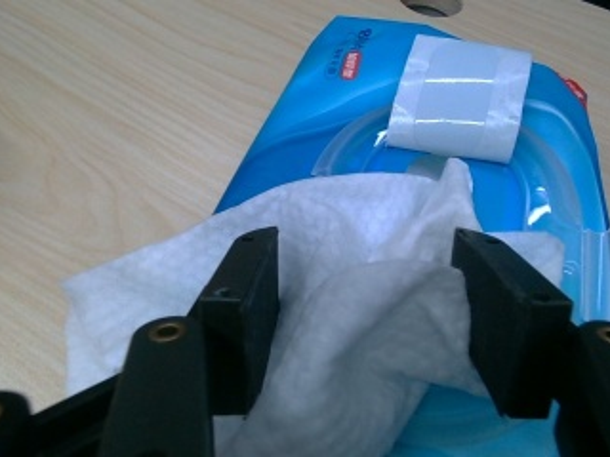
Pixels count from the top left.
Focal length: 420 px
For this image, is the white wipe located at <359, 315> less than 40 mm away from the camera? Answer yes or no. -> no
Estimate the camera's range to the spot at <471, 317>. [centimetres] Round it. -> The spot at <471, 317> sits about 8 cm away.
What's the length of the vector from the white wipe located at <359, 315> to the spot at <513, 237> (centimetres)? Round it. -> Looks like 5 cm.
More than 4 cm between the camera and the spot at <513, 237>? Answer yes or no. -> yes
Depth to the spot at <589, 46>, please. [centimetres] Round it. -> 29 cm.
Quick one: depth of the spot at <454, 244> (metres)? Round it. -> Roughly 0.09 m.
